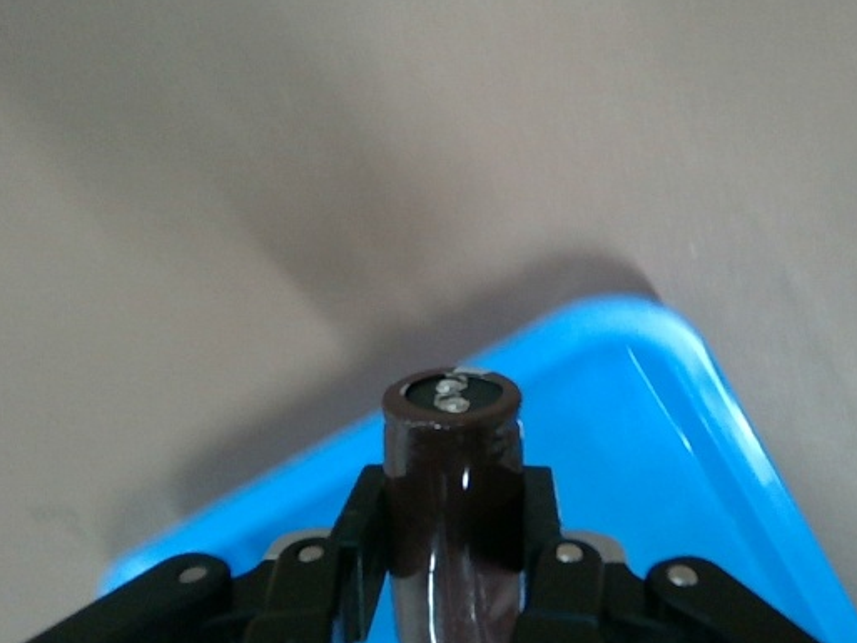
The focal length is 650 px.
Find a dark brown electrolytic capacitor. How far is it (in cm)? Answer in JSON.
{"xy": [451, 433], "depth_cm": 12.8}
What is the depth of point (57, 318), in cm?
25.0
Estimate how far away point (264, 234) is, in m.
0.239
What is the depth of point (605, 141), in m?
0.226
